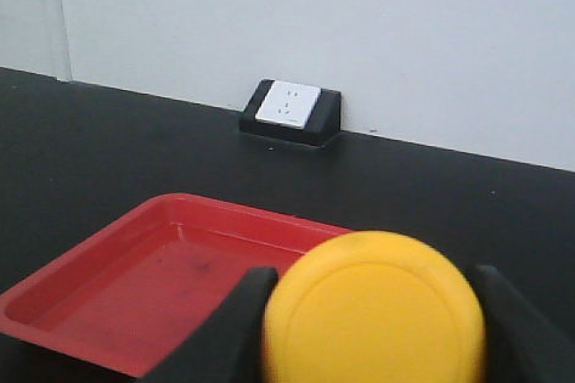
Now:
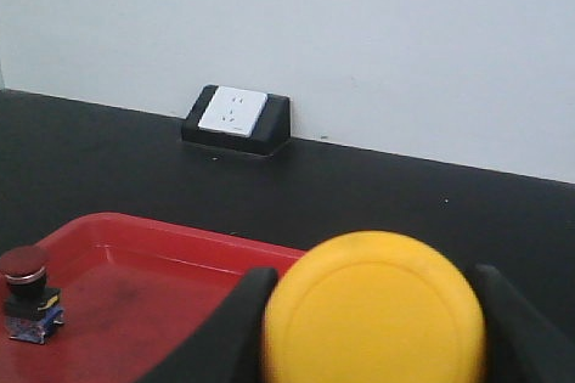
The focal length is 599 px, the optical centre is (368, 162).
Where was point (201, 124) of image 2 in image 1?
[258, 116]
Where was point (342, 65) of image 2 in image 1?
[393, 61]
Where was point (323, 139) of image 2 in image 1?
[373, 132]
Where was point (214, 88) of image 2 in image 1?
[270, 82]
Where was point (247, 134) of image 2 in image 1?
[301, 126]
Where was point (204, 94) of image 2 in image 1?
[261, 88]
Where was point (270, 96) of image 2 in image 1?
[323, 90]
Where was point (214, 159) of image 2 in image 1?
[271, 149]
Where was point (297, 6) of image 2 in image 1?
[352, 5]
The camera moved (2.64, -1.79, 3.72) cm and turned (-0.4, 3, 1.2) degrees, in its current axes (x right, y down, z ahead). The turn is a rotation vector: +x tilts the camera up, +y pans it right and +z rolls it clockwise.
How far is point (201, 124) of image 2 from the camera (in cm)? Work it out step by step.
Match in image 1: (258, 116)
Lens distortion: small
Corrected for the turn = (258, 116) rotated by (0.4, -3, -1.2) degrees = (224, 114)
Disparity in x = 224 - 201 = 23 px
Pixels from centre = 224 - 368 = -144 px
Depth = (focal length × move right - pixels from centre × move ahead) / disparity = (599 × 2.64 - (-144) × 3.72) / 23 = (1581.36 - (-535.68)) / 23 = 2117.04 / 23 = 92.0 cm
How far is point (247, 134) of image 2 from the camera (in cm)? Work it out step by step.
Match in image 1: (301, 126)
Lens distortion: small
Corrected for the turn = (301, 126) rotated by (0.4, -3, -1.2) degrees = (268, 123)
Disparity in x = 268 - 247 = 21 px
Pixels from centre = 268 - 368 = -100 px
Depth = (focal length × move right - pixels from centre × move ahead) / disparity = (599 × 2.64 - (-100) × 3.72) / 21 = (1581.36 - (-372)) / 21 = 1953.36 / 21 = 93.0 cm
